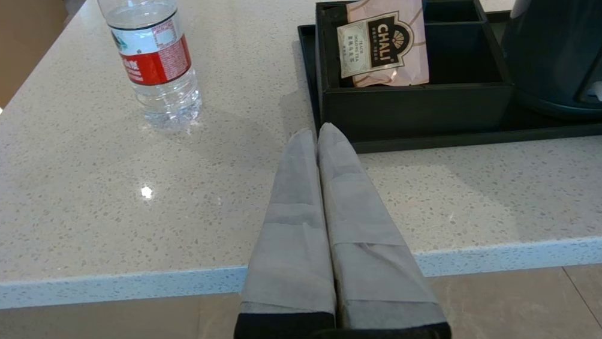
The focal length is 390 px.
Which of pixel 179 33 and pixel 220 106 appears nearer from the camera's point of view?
pixel 179 33

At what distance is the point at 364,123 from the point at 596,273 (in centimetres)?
124.8

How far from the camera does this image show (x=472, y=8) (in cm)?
39.7

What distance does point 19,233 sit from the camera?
0.313m

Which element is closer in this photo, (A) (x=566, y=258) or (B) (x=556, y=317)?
(A) (x=566, y=258)

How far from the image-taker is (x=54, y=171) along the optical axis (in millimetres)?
362

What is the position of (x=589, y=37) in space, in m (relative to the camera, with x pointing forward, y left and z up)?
(0.335, -0.243, 0.111)

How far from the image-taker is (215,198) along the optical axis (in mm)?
339

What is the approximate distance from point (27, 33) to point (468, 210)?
2.427 meters

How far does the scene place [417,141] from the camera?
0.368 m

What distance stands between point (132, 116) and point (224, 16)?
256 millimetres

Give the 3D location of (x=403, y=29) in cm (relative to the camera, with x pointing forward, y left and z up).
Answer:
(34.9, -9.1, 12.6)

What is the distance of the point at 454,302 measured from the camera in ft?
3.817

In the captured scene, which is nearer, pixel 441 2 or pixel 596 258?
pixel 596 258

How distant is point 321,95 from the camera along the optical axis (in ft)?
1.116

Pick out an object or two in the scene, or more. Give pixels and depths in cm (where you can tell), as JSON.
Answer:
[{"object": "pink tea sachet", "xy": [385, 39], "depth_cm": 35.4}, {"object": "black kettle tray", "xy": [496, 138], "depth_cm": 37.5}, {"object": "clear water bottle", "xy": [150, 44]}, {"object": "tall black kettle", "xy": [580, 27], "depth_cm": 33.6}]

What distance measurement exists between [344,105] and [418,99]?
0.064 m

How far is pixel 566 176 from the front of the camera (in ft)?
1.163
